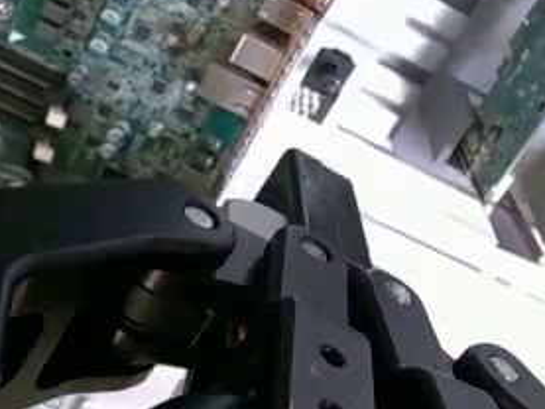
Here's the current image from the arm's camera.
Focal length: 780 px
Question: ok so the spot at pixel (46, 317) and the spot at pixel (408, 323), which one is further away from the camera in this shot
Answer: The spot at pixel (408, 323)

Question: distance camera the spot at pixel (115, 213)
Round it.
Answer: Approx. 10 centimeters

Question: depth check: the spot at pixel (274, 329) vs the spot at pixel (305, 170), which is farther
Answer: The spot at pixel (305, 170)

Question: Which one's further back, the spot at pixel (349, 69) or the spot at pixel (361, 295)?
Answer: The spot at pixel (349, 69)

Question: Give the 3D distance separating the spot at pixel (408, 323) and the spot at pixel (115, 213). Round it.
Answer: Approx. 5 centimeters

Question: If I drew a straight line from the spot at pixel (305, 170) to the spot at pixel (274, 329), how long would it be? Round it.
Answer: Approx. 6 centimeters

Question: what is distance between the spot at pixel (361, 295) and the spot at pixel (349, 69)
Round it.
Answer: Approx. 8 centimeters

